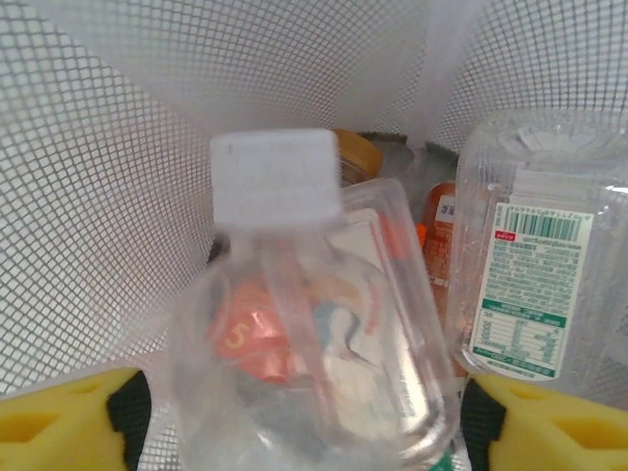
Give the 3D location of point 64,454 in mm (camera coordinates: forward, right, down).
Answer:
(62, -39, 34)

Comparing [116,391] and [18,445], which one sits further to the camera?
[116,391]

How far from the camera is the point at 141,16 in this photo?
0.369 feet

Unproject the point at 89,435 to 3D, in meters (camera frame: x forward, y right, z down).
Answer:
(0.069, -0.039, 0.035)

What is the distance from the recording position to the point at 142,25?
115 millimetres

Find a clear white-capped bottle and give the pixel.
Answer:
(309, 343)

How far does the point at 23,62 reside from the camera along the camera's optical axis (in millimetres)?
98

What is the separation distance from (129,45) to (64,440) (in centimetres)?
10.5

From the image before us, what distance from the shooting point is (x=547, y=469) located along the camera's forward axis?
0.064 meters

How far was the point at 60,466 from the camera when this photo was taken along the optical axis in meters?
0.061

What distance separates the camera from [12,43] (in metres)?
0.093

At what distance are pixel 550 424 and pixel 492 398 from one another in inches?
0.56

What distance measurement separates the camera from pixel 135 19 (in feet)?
0.367

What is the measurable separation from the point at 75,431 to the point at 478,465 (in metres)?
0.080

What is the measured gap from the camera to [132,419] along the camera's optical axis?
0.085 meters
